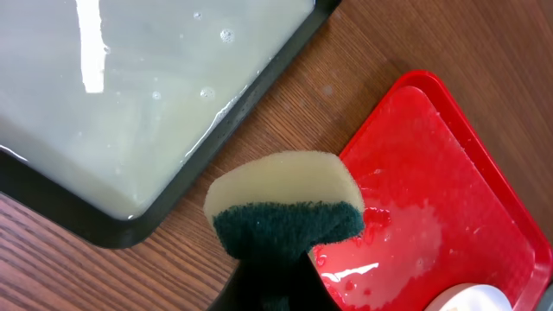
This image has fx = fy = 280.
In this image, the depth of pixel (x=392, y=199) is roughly 0.306 m.
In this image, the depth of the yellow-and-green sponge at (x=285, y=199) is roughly 0.075 m.
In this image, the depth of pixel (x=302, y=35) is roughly 0.236 m.
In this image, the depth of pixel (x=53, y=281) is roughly 0.200 m.
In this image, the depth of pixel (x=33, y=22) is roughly 0.182 m.
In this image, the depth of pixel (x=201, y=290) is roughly 0.239 m.
